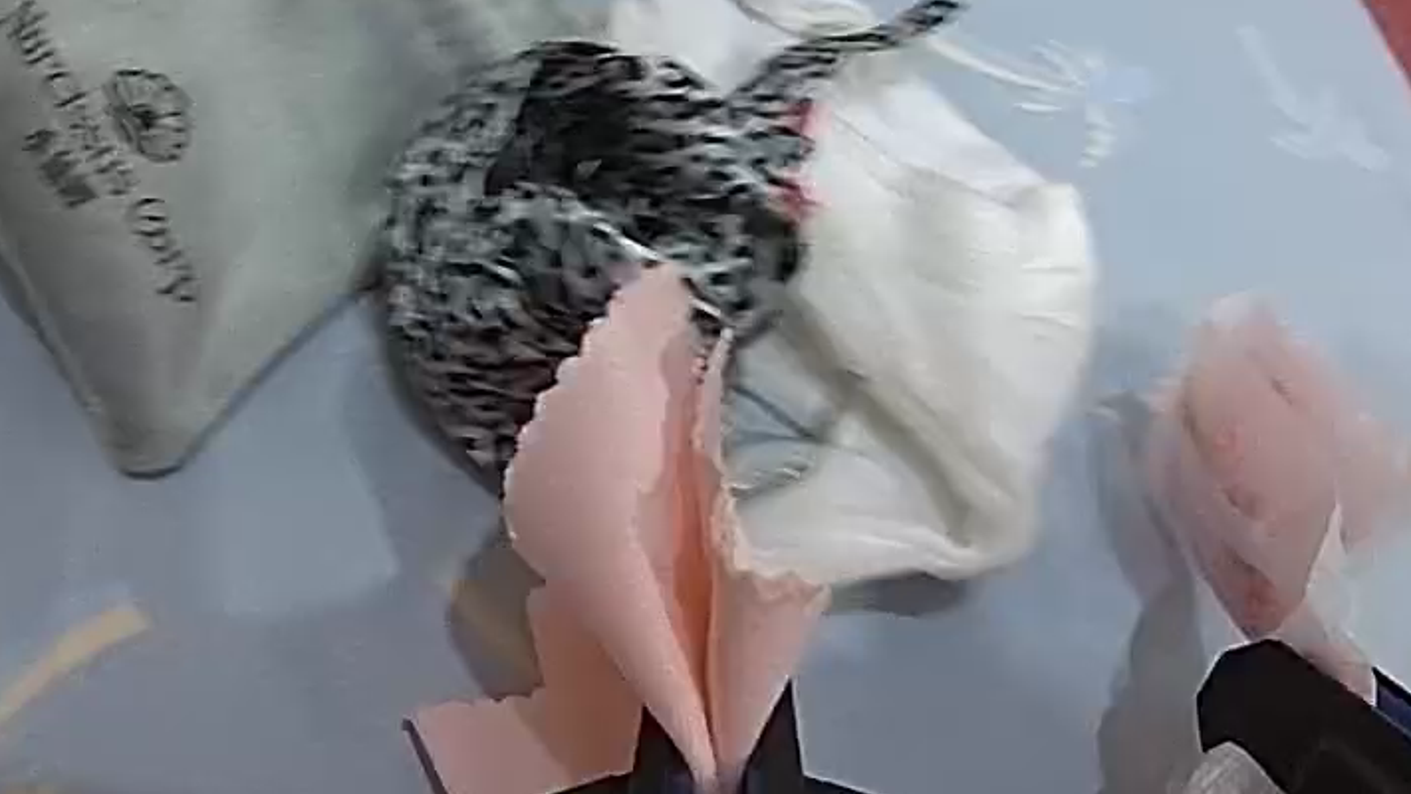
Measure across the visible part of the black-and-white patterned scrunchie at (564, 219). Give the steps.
Real size: about 4.4 cm
Opposite edges: (580, 40), (761, 329)
Apparent size = sqrt((761 - 580)^2 + (329 - 40)^2) = 341 px
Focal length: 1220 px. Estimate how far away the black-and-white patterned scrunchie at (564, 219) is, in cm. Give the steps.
Distance = focal length * real size / apparent size = 1220 * 4.4 / 341 = 15.7 cm
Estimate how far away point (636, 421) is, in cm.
12.1
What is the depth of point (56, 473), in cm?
14.7
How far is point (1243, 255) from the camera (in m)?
0.247
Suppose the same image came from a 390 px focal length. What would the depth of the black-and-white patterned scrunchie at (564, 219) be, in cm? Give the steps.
Distance = focal length * real size / apparent size = 390 * 4.4 / 341 = 5.0 cm
